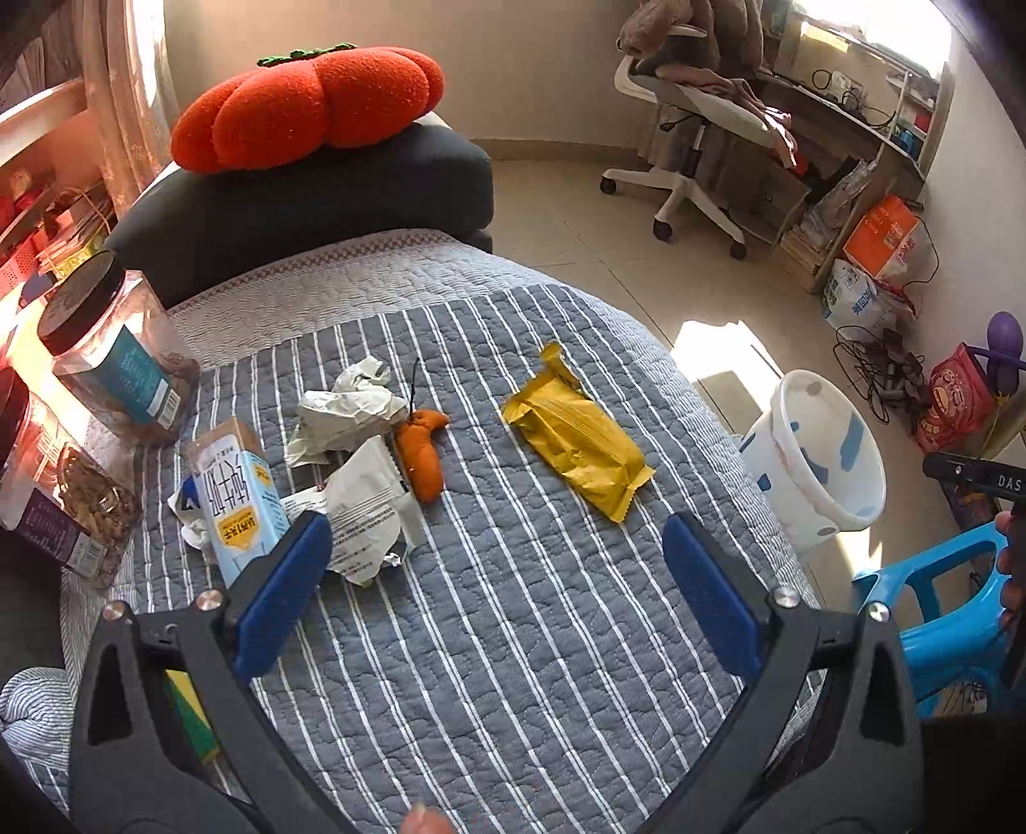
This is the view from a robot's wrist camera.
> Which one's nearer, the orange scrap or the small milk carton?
The small milk carton
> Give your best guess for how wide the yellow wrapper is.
Approximately 6 centimetres
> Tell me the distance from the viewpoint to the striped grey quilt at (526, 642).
Approximately 21 centimetres
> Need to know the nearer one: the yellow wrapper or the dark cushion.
The yellow wrapper
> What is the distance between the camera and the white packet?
Approximately 22 centimetres
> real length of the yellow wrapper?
Approximately 12 centimetres
